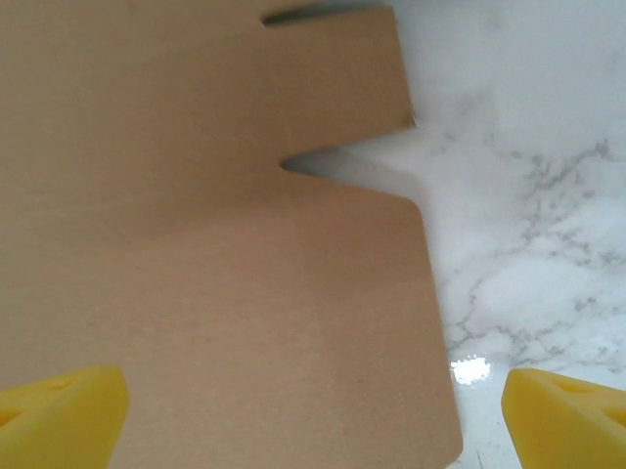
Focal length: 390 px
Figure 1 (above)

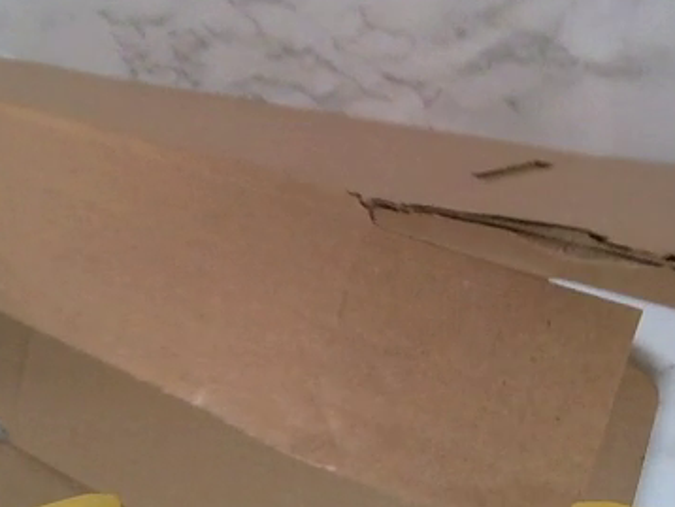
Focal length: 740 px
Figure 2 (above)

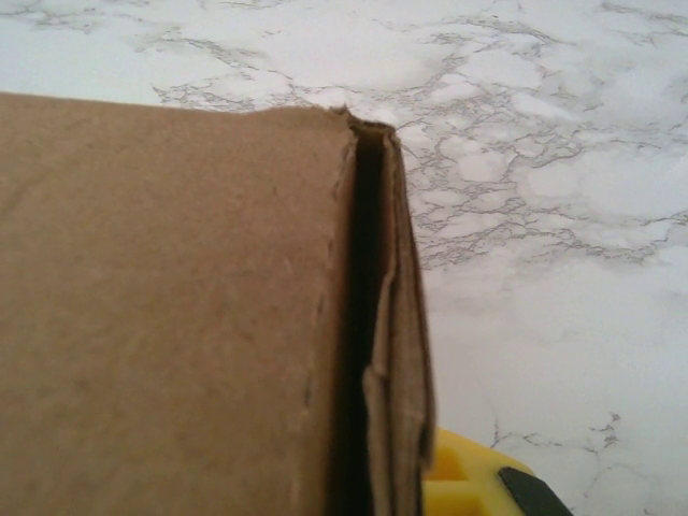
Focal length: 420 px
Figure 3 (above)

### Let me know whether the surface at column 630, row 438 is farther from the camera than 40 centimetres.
No

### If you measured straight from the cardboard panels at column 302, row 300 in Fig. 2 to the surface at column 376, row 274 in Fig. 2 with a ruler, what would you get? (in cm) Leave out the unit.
1.5

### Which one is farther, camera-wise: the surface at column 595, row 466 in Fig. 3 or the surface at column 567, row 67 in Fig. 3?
surface at column 567, row 67 in Fig. 3

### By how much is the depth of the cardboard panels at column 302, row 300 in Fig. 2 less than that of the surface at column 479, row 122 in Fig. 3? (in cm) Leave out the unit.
14.2

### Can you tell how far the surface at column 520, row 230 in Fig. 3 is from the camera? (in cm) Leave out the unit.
23.4

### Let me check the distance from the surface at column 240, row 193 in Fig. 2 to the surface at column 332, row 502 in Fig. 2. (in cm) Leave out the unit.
21.2

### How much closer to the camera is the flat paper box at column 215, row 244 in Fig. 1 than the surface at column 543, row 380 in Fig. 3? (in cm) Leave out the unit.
2.8

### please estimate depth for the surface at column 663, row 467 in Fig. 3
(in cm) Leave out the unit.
17.5

